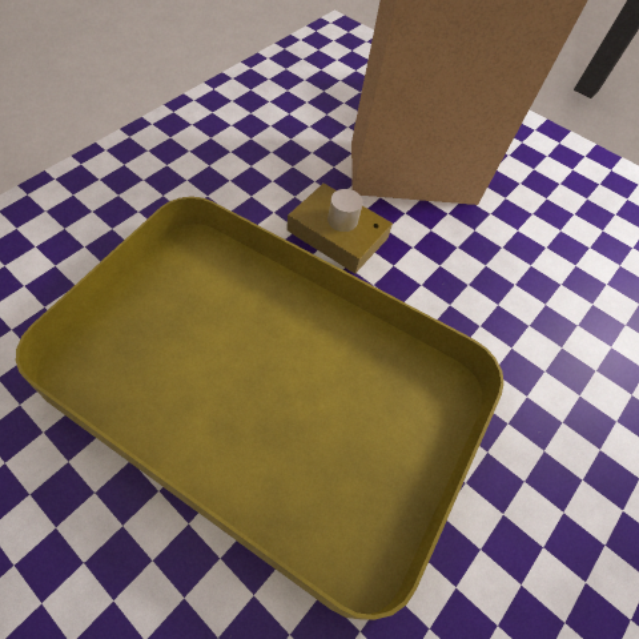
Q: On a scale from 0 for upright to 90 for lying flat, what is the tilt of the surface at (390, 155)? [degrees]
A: 0
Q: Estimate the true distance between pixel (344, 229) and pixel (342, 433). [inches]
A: 7.3
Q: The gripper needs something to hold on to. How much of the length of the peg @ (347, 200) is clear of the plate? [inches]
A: 1.0
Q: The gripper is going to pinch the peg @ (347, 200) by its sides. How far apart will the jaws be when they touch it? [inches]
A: 1.1
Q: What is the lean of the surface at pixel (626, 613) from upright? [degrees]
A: 90
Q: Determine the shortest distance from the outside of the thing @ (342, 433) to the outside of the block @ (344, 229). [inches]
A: 1.2
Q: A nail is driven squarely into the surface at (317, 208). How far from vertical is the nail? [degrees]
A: 0
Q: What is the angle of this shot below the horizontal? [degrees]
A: 58
